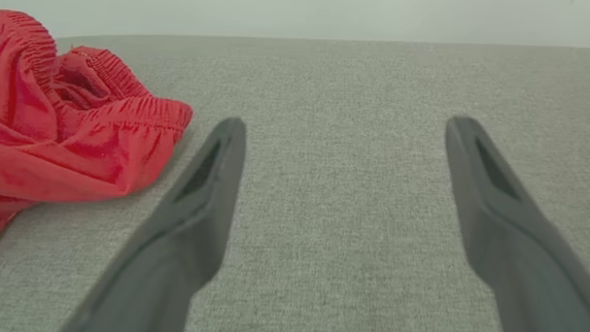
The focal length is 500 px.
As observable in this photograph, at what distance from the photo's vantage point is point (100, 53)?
336 mm

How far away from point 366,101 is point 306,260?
142 millimetres

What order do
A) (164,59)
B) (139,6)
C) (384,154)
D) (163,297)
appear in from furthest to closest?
(139,6) > (164,59) > (384,154) > (163,297)

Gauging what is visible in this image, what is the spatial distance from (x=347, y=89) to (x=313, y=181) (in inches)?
4.17

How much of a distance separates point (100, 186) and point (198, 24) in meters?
0.407

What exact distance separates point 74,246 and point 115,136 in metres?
0.059

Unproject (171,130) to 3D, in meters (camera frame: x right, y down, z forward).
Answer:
(-0.066, -0.019, 0.273)

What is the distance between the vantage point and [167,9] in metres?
0.603

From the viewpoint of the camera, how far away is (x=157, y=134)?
268mm

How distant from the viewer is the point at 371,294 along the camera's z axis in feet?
0.712

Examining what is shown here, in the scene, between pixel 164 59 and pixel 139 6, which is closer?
pixel 164 59

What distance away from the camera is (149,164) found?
26.4cm

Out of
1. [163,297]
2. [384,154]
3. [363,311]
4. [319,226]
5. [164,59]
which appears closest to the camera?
[163,297]

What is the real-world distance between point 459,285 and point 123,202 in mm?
171

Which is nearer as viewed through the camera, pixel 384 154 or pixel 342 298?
pixel 342 298

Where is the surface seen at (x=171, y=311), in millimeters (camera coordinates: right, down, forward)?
(-18, 22, 78)

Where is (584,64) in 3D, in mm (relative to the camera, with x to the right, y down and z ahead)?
(240, -83, 382)

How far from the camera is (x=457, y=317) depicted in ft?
0.677

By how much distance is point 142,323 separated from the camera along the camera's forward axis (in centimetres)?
7.0

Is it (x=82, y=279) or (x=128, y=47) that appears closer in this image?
(x=82, y=279)

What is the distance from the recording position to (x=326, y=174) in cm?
27.4

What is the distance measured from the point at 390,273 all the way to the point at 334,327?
1.41 inches

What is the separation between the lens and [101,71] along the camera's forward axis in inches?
12.93
